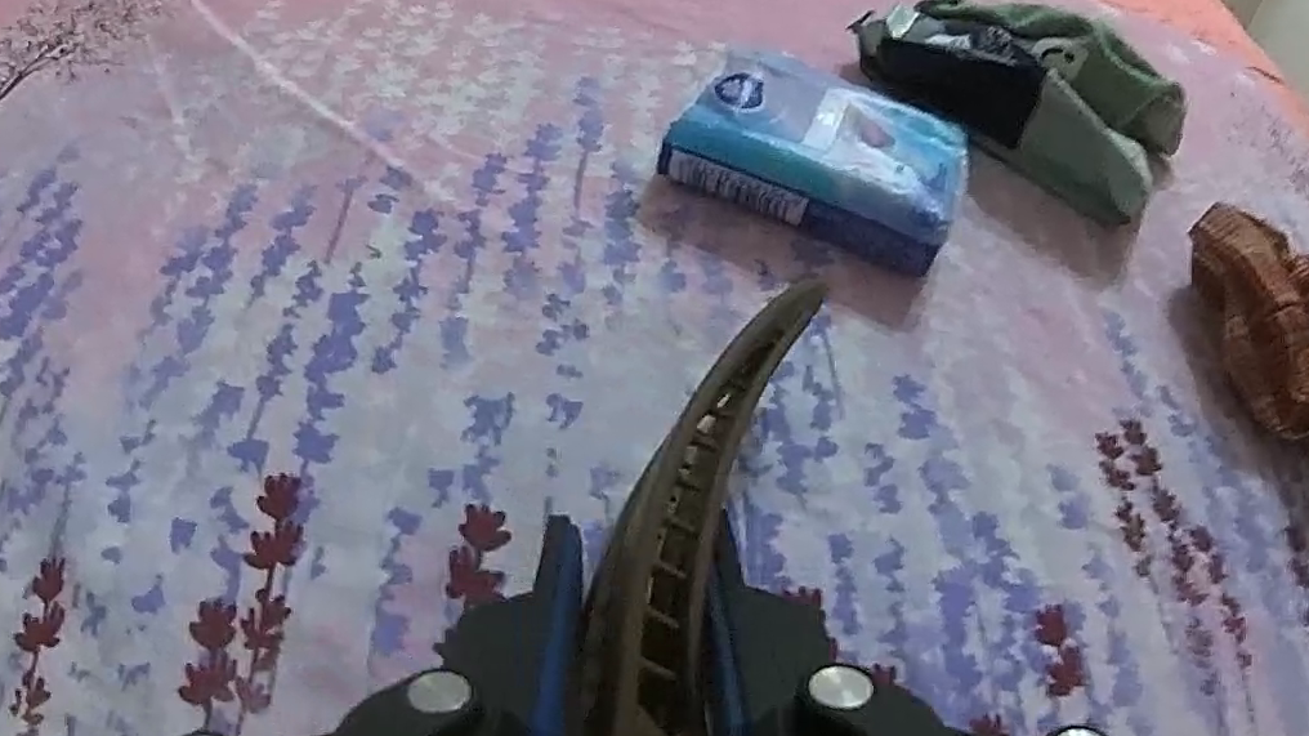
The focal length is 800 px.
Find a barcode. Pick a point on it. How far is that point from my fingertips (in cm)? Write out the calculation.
Where the fingertips would meet: pixel (640, 559), depth ≈ 13.1 cm
Barcode: pixel (684, 170), depth ≈ 19.5 cm
Forward = object depth - fingertip depth = 19.5 - 13.1 = 6.4 cm
Right of the fingertips ≈ 1.1 cm
Down from the fingertips ≈ -8.0 cm
Total distance = √(forward² + right² + down²) = √(6.4² + 1.1² + (-8.0)²) = 10.3 cm
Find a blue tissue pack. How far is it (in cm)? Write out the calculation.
Position in the image: (777, 135)
Edge pixels: (690, 103), (956, 209)
Span in pixels = √((956 - 690)² + (209 - 103)²) = 286 px
True span ≈ 7.2 cm
Distance = focal length · true span / span in pixels = 800 · 7.2 / 286 = 20.1 cm
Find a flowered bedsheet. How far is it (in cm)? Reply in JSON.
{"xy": [126, 316], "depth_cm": 15.5}
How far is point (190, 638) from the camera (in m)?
0.115
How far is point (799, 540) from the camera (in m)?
0.144
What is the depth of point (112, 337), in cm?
15.1
